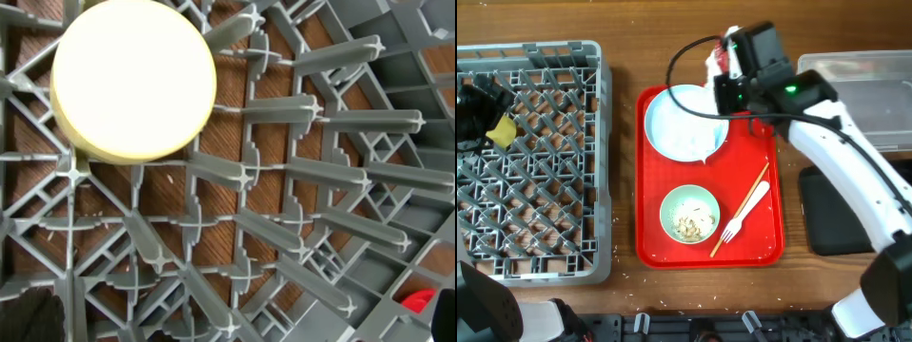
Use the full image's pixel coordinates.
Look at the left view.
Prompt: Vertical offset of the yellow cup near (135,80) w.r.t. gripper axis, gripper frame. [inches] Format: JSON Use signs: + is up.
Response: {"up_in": 1.7}

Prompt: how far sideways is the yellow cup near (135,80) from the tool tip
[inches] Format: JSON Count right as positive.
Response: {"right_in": -1.5}

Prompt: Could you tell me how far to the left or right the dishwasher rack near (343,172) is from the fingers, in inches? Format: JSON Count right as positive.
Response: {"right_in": 2.2}

